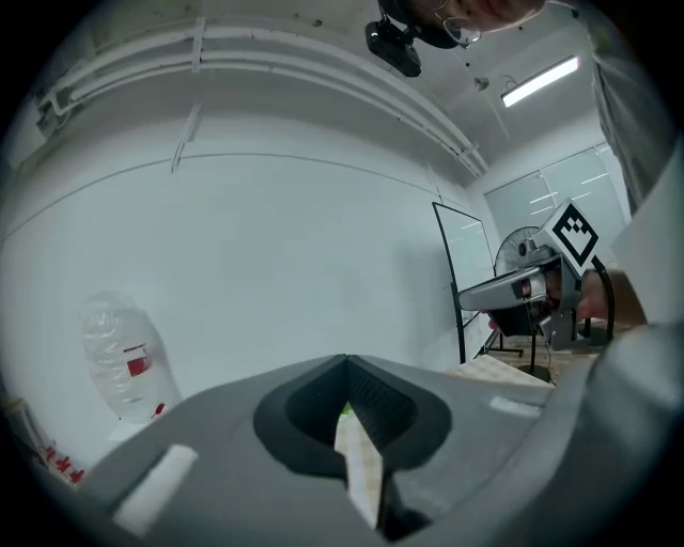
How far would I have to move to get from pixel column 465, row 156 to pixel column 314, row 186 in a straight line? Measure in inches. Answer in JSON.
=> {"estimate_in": 81.4}
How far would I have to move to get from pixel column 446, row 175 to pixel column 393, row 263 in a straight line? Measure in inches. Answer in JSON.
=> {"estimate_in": 76.4}
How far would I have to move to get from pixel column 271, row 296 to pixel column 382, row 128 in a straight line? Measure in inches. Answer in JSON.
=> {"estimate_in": 78.9}
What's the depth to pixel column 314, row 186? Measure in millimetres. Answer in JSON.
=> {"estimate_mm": 892}
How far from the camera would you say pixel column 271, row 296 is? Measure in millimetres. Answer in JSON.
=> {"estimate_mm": 699}
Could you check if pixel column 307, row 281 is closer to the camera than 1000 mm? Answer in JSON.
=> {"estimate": true}
